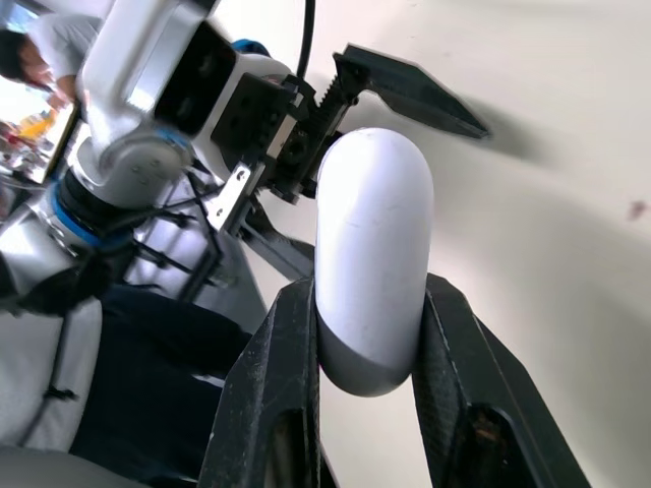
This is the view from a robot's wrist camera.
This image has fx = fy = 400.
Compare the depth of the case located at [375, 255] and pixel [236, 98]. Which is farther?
Pixel [236, 98].
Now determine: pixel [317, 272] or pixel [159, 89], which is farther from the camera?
Pixel [159, 89].
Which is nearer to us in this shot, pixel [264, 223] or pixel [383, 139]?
Pixel [383, 139].
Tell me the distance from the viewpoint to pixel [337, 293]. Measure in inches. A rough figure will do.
3 inches.
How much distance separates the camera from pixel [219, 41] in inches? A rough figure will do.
6 inches.
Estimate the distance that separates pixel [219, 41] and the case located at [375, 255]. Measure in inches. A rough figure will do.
5 inches.
